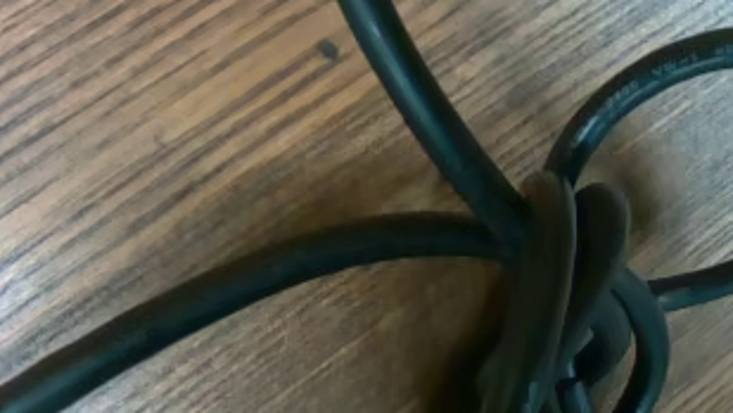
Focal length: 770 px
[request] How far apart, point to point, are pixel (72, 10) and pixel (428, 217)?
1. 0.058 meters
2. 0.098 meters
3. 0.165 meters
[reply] 1
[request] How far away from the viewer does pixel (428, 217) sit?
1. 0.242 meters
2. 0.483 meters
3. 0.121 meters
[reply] 3
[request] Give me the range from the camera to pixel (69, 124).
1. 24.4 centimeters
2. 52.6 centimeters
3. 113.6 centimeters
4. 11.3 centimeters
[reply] 4
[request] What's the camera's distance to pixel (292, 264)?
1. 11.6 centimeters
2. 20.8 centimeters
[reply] 1
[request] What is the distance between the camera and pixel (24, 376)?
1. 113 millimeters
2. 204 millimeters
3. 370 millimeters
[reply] 1
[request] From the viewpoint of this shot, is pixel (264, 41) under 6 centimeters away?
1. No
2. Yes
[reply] 1
